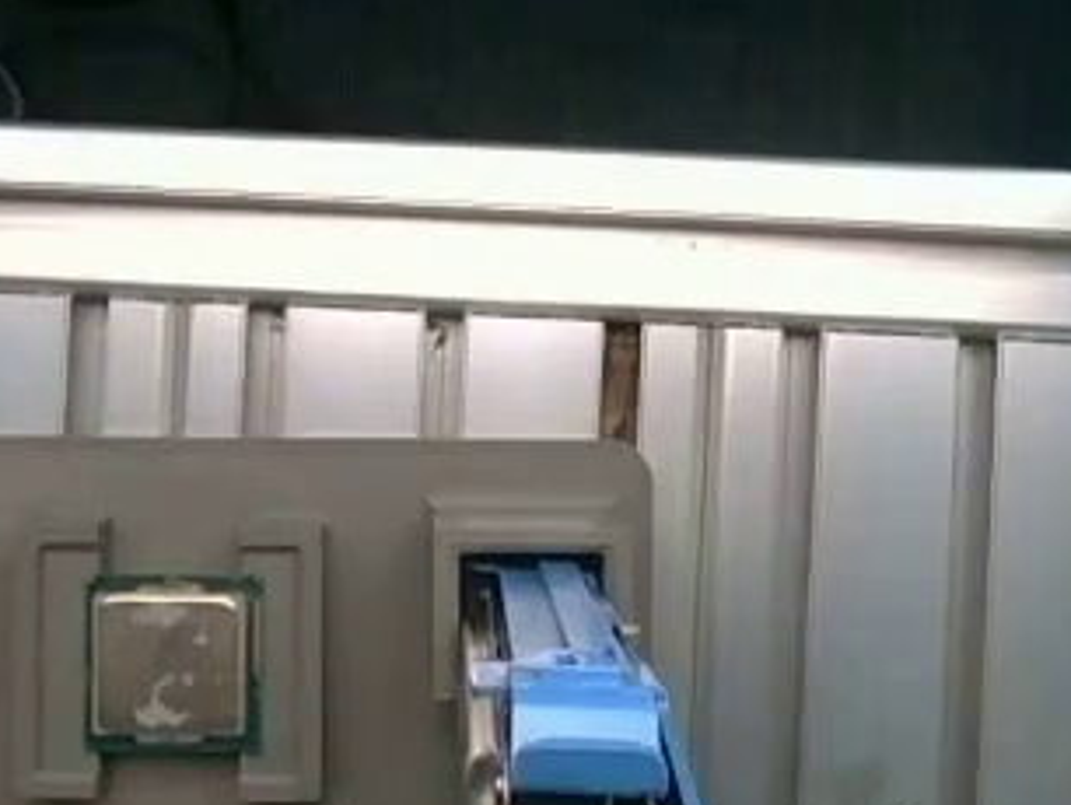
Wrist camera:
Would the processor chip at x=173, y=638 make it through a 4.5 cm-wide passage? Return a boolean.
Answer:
true
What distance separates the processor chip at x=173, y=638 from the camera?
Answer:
That's 28.9 cm.
